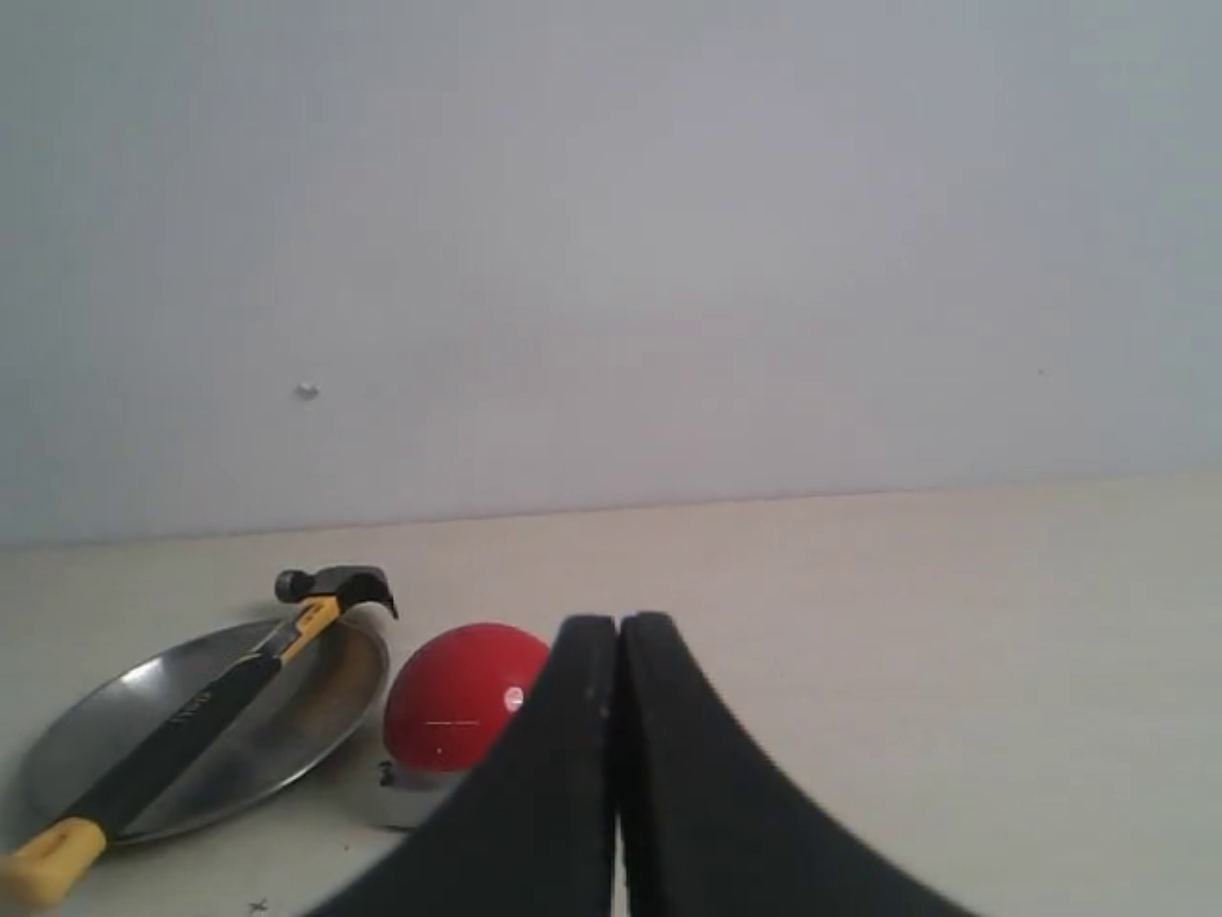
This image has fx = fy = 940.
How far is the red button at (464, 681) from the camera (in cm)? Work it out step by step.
True size ~ 8.1 cm
Edge pixels: (402, 770), (504, 625)
Size in pixels = sqrt((504 - 402)**2 + (770 - 625)**2) = 177 px
Depth = focal length * true size / size in pixels = 940 * 8.1 / 177 = 43.0 cm
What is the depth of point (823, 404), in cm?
69.8
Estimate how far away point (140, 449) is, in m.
0.851
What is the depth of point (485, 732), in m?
0.431
